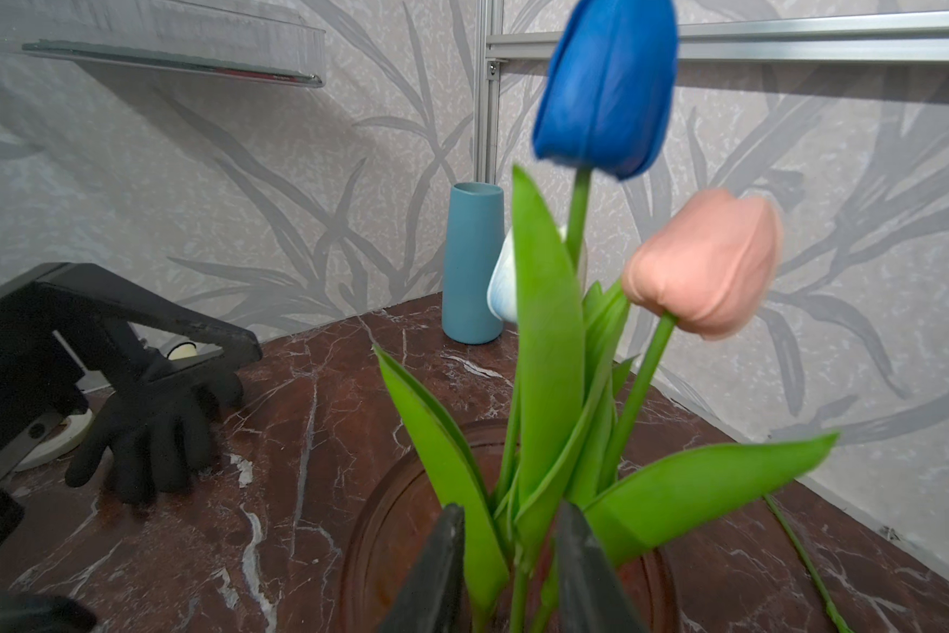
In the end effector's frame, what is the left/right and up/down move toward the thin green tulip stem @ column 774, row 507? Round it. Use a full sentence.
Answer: In the gripper's own frame, pointing the fingers straight at the thin green tulip stem @ column 774, row 507 calls for a shift of 11 in to the right and 10 in down.
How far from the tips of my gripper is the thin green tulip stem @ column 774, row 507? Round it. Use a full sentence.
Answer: From the end effector fingertips to the thin green tulip stem @ column 774, row 507 it is 16 in.
